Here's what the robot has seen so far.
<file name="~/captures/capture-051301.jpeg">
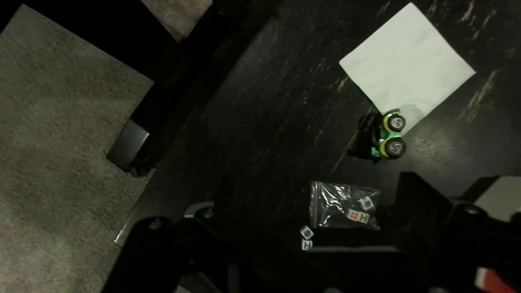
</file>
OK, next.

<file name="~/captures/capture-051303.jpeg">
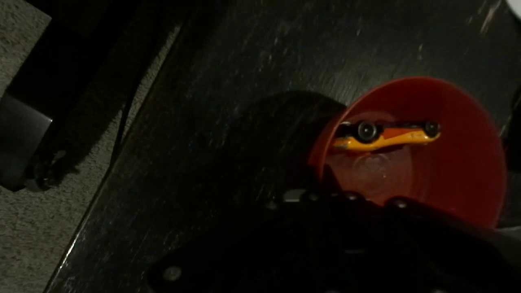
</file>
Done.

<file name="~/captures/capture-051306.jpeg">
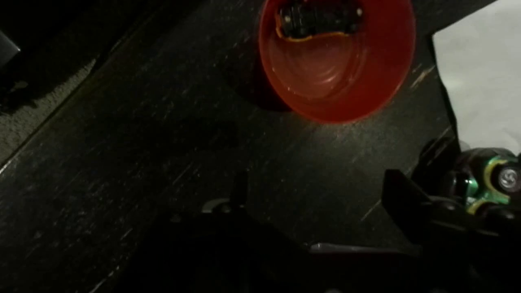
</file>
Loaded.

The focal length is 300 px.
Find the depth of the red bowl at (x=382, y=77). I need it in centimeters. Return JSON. {"result_cm": 23.6}
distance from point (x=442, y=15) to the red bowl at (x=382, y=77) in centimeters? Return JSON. {"result_cm": 11.1}
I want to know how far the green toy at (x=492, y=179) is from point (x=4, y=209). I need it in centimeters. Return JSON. {"result_cm": 40.1}
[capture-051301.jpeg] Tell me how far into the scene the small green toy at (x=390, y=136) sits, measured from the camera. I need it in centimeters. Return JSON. {"result_cm": 45.8}
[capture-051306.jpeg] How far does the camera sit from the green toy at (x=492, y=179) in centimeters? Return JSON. {"result_cm": 26.0}
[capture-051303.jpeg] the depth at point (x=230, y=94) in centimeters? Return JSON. {"result_cm": 21.2}
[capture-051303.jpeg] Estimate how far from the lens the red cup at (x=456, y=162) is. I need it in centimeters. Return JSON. {"result_cm": 19.4}
